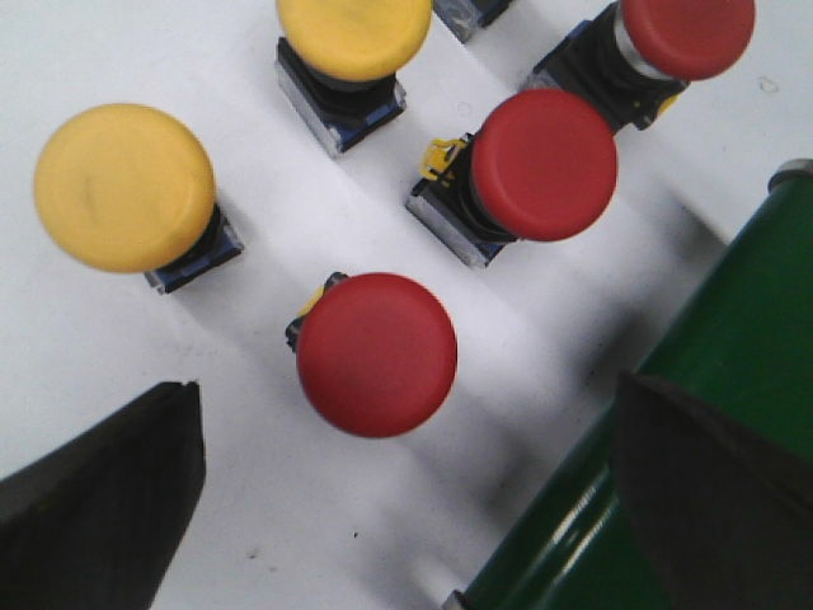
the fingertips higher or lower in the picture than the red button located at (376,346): Lower
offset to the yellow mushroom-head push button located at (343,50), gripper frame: 0.6 inches left / 2.8 inches up / 2.5 inches forward
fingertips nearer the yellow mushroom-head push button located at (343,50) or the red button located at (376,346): The red button
